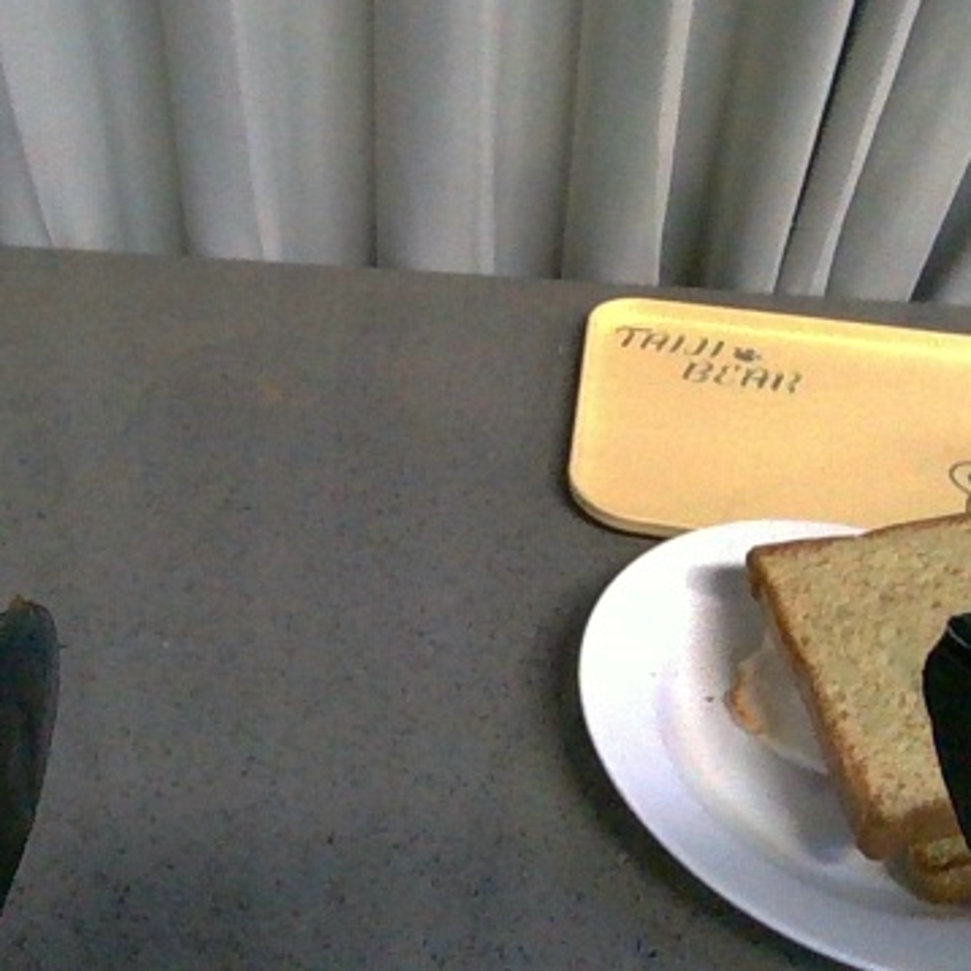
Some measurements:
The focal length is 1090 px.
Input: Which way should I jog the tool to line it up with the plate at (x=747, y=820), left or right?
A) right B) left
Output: A
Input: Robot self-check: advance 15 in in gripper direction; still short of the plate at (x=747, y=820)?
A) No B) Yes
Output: A
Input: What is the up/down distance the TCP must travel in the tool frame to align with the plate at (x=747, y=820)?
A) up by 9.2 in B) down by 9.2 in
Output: B
